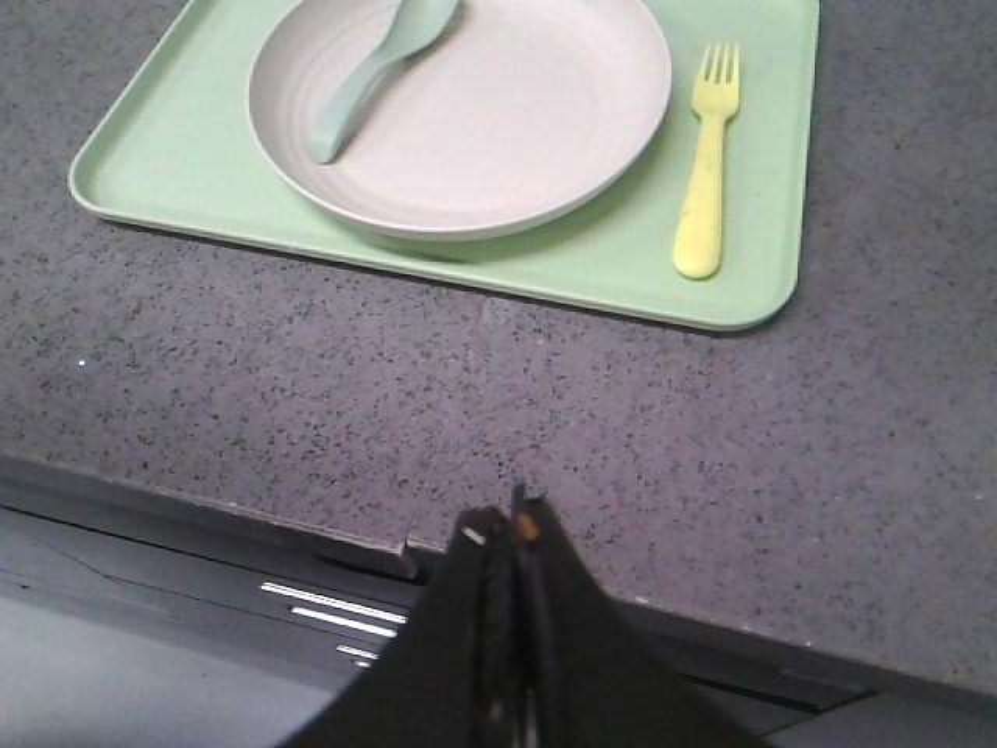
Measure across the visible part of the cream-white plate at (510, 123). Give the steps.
Actual size ≈ 20.9 cm
Edge pixels: (250, 119), (661, 119)
Size in pixels = 661 − 250 = 411 px
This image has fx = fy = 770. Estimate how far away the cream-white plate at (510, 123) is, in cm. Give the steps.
Distance = focal length × actual size / size in pixels = 770 × 20.9 / 411 = 39.2 cm
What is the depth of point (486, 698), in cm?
7.1
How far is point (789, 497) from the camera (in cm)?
31.1
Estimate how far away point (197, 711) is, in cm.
109.8
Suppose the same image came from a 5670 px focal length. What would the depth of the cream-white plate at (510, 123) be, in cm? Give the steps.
Distance = focal length × actual size / size in pixels = 5670 × 20.9 / 411 = 288.3 cm
